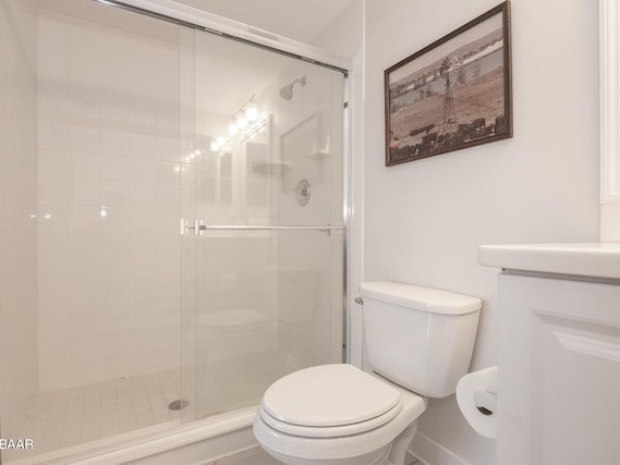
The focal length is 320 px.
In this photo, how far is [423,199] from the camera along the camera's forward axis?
1.36m

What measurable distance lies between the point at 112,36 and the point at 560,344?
2.55 metres

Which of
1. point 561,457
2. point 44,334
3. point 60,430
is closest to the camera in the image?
point 561,457

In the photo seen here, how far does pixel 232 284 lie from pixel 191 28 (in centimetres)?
121

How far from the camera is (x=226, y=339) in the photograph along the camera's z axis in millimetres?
1590

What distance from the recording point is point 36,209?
5.63ft

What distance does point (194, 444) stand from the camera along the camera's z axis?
4.35 ft

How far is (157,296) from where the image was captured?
6.82 ft

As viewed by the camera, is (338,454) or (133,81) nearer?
(338,454)

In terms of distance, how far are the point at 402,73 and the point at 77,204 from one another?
1.92 m

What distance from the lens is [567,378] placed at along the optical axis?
19.8 inches

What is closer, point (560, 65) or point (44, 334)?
point (560, 65)

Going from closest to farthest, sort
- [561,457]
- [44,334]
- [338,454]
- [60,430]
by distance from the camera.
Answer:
[561,457]
[338,454]
[60,430]
[44,334]

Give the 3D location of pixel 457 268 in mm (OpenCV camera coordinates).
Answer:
(546, 135, 1230)

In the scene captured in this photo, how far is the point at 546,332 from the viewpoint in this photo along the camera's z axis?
0.53 m

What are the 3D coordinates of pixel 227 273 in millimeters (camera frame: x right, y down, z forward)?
(-420, 208, 1596)

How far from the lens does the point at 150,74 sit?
2.04 meters

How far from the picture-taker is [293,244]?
176 centimetres

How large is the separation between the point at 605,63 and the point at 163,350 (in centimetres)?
245

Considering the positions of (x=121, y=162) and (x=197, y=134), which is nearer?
(x=197, y=134)

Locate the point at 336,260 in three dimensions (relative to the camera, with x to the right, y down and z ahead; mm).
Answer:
(143, 160, 1823)

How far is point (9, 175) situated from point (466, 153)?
1.80 m

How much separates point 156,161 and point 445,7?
1777mm
